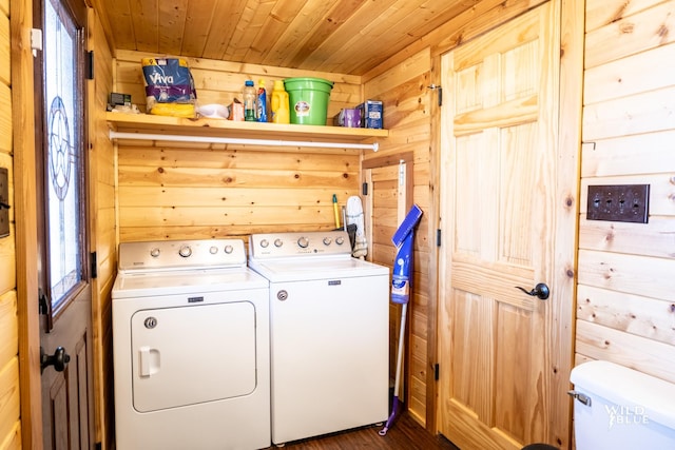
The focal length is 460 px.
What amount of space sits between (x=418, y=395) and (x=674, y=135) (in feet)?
6.06

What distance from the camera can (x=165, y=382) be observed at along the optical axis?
83.8 inches

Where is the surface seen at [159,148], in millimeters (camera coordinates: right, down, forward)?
(-1064, -461, 2727)

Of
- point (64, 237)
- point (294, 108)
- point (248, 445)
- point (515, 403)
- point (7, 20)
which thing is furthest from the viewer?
point (294, 108)

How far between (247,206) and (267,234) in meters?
0.26

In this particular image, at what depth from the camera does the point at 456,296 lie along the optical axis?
7.41ft

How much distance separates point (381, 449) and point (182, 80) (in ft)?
7.24

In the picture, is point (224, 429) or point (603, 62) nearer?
point (603, 62)

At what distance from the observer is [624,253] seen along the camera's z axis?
1438mm

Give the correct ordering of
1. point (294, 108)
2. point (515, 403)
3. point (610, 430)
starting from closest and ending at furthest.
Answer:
1. point (610, 430)
2. point (515, 403)
3. point (294, 108)

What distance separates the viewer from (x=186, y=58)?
9.00 feet

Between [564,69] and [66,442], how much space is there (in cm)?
206

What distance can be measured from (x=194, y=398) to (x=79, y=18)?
1.69 m

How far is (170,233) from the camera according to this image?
2773mm

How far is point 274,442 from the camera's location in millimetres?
2338

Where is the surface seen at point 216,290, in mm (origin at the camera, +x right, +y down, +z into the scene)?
(-584, 316, 2201)

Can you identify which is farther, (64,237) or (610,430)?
(64,237)

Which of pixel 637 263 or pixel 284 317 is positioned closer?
pixel 637 263

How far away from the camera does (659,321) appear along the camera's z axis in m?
1.34

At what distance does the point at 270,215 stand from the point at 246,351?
101cm

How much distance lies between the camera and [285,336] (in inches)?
90.9

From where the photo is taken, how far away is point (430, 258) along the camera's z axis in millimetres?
2379

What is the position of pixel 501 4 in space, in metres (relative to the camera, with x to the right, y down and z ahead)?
(0.69, -0.92, 1.91)
